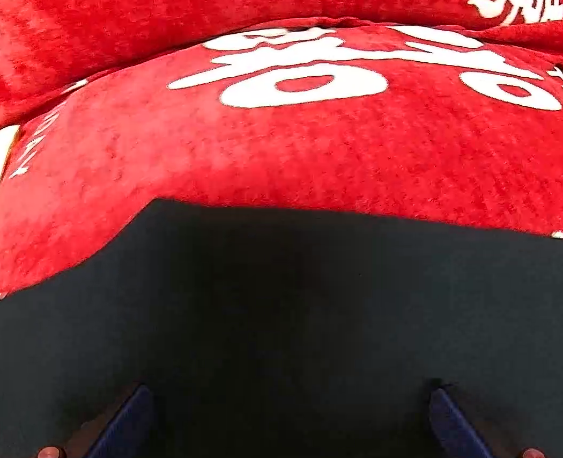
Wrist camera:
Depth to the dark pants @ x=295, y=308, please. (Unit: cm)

Approx. 10.6 cm

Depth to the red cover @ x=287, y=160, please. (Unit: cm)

Approx. 17.5 cm

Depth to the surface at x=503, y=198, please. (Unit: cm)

Approx. 15.2 cm

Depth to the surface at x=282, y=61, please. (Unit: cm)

Approx. 25.5 cm

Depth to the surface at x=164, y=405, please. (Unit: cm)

Approx. 9.2 cm

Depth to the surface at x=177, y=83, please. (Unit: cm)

Approx. 25.4 cm

